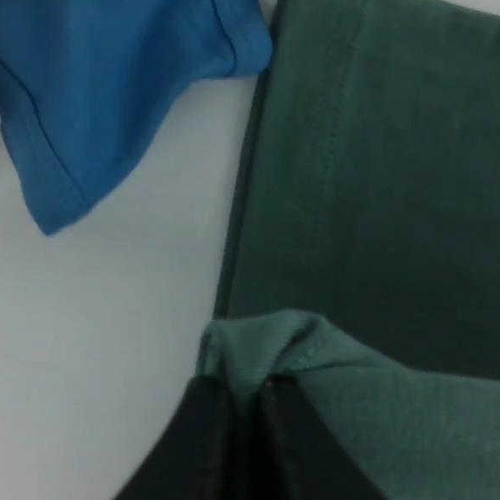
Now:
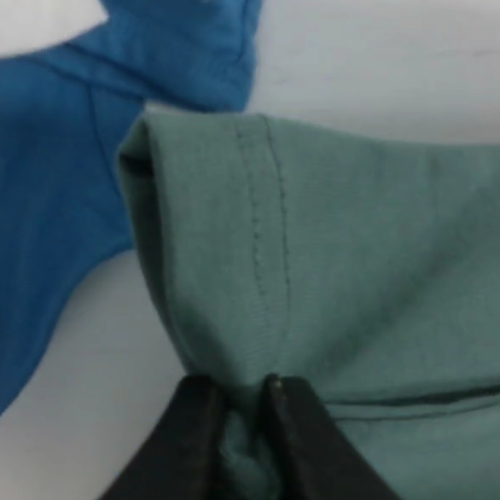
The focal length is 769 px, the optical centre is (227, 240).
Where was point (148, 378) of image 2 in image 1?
[219, 199]
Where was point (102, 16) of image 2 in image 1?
out of view
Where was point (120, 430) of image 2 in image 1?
[187, 242]
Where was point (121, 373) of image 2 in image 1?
[195, 191]
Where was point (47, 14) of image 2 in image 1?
out of view
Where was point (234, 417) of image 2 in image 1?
on the gripper
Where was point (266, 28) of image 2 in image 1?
out of view
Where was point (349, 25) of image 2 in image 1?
out of view
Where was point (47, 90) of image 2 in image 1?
out of view
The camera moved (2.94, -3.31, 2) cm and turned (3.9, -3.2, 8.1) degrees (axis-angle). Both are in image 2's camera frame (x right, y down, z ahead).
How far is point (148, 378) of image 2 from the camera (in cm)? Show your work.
Match in image 1: (219, 199)
Lens distortion: small
Without the rotation = (219, 199) rotated by (-3.9, 3.2, -8.1) degrees = (260, 250)
Disparity in y = 250 - 378 = -128 px
Pixels from centre = 250 - 240 = 10 px
Depth = (focal length * move down - pixels from centre * move ahead) / disparity = (769 * (-3.31) - 10 * 2) / (-128) = (-2545.39 - 20) / (-128) = -2565.39 / (-128) = 20.0 cm
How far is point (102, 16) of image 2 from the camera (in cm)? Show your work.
Match in image 1: out of view, so can't triangulate
Depth by eye ≈ 18.1 cm
